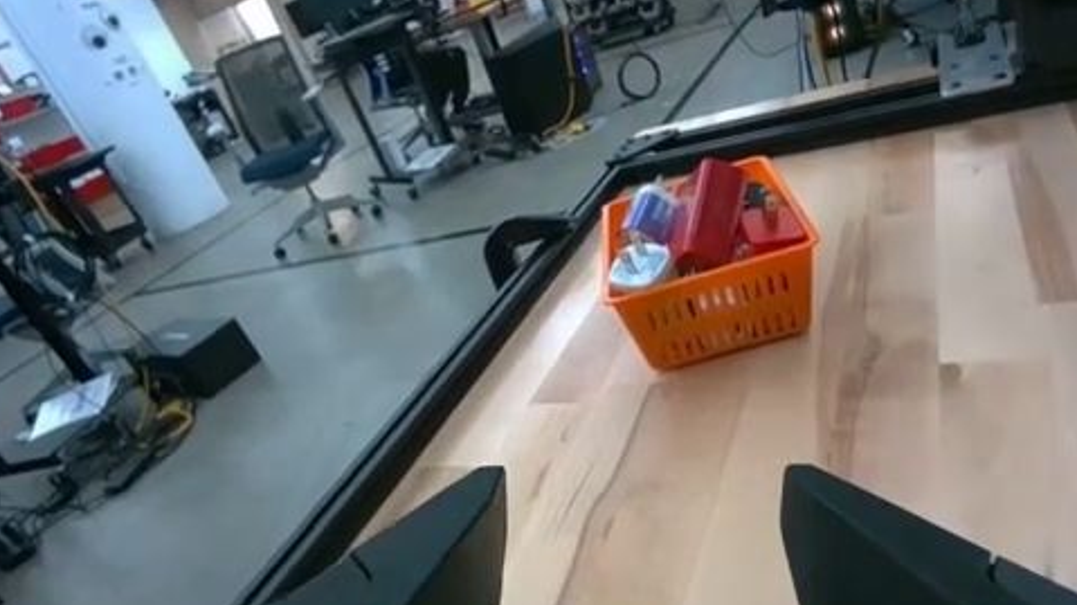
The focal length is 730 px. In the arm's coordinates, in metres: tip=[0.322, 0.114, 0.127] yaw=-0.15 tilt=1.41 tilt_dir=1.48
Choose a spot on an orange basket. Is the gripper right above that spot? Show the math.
Orange basket: pixel (713, 313)
Going straight down, the gripper lands: below the image
Offset right in the image: about 0.023 m
Offset up in the image: about 0.258 m
Image right, in the arm's axes = (cos(yaw), sin(yaw)) = (cos(-0.15), sin(-0.15)) = (0.989, -0.149)
Image up, in the arm's axes = (-sin(yaw), cos(yaw)) = (0.149, 0.989)
Move = offset right * image right + offset up * image up = 0.023 * (0.989, -0.149) + 0.258 * (0.149, 0.989) = (0.061, 0.252) m
New position = tip + move = (0.322, 0.114) + (0.061, 0.252) = (0.383, 0.366) m
Length of the move = sqrt(0.061^2 + 0.252^2) = 0.259 m
Lined up (within 0.02 m)? 0.259 >= 0.02, so no
